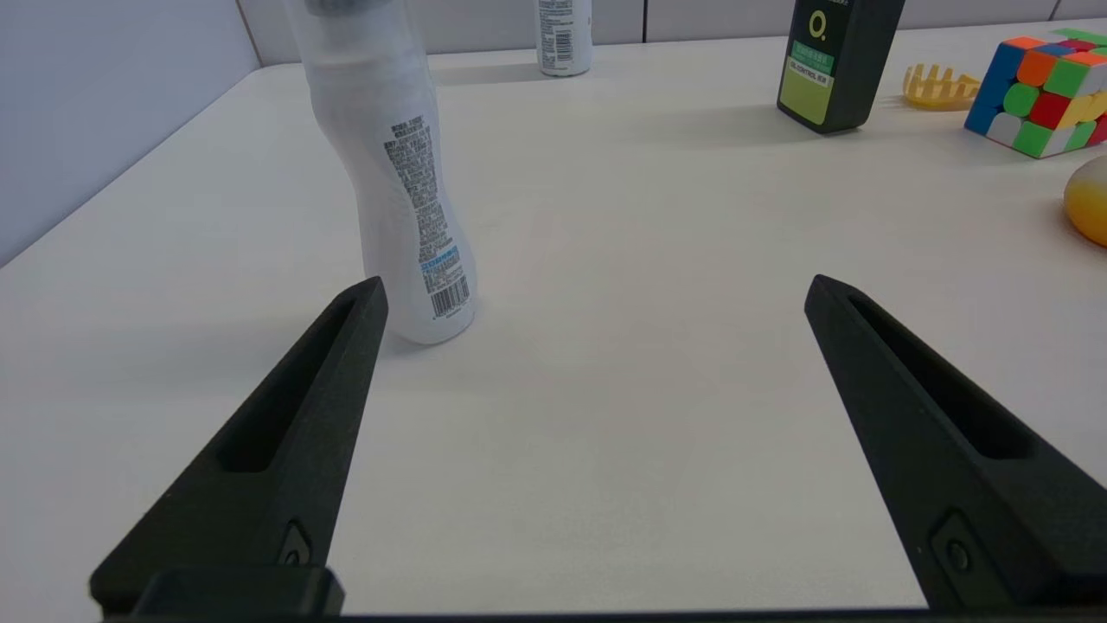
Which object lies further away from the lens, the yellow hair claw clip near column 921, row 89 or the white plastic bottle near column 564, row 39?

The white plastic bottle.

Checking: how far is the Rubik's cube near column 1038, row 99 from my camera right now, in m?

Approximately 0.338 m.

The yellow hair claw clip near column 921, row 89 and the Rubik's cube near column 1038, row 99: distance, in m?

Approximately 0.092 m.

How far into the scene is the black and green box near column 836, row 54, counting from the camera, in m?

Approximately 0.352 m.

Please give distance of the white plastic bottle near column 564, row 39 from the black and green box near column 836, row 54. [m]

Approximately 0.230 m.

